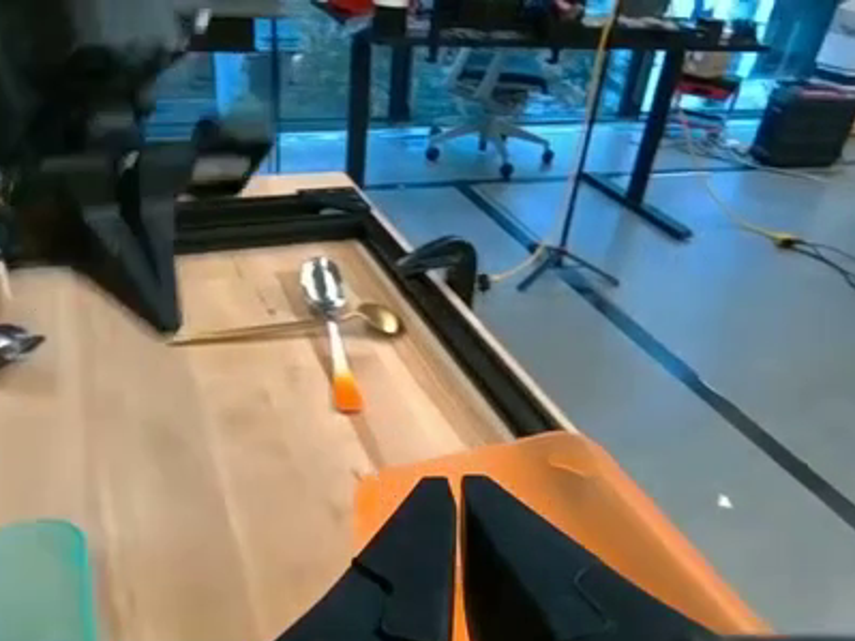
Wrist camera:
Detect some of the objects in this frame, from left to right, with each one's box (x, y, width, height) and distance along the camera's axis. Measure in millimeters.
1. gold spoon: [169, 302, 234, 43], 544 mm
2. spoon with orange handle: [300, 257, 62, 157], 562 mm
3. office chair: [426, 49, 131, 131], 3364 mm
4. metal tripod stand: [516, 56, 103, 236], 2700 mm

